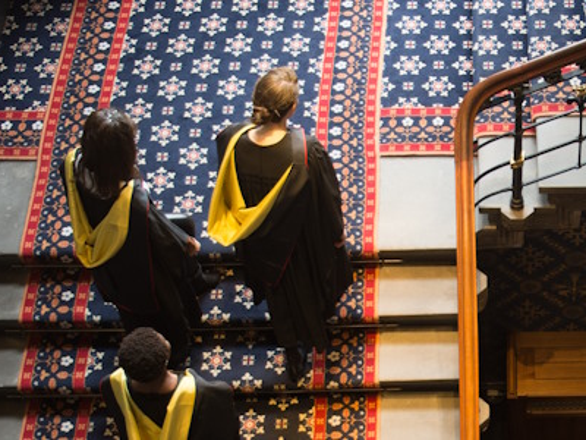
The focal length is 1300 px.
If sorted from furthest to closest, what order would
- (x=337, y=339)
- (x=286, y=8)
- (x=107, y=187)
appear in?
(x=286, y=8) → (x=337, y=339) → (x=107, y=187)

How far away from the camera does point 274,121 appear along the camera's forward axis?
19.1 feet

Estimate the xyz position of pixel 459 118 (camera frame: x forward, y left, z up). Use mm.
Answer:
(6601, -848, 519)

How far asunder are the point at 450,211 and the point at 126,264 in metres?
1.87

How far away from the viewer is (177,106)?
777cm

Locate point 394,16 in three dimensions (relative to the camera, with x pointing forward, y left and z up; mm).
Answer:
(8156, -641, 1278)

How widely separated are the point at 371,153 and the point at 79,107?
1.81 m

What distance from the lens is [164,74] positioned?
796cm

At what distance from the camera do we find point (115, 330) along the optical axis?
7.07 metres

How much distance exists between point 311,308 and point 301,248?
363 millimetres

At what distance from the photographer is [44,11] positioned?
27.6 ft

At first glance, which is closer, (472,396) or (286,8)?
(472,396)

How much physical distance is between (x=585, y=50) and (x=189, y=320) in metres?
2.47

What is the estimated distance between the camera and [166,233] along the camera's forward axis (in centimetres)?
622

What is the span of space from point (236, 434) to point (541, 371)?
10.2 feet

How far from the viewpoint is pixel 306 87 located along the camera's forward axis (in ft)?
25.5

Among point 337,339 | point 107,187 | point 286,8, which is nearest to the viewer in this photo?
point 107,187

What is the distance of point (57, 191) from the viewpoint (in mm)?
7455

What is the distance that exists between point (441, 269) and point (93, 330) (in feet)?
6.36

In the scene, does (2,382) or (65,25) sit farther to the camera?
(65,25)

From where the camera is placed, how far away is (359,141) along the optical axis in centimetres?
748

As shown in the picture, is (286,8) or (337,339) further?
(286,8)

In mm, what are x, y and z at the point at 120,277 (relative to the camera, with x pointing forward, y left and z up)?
(6356, 845, -284)
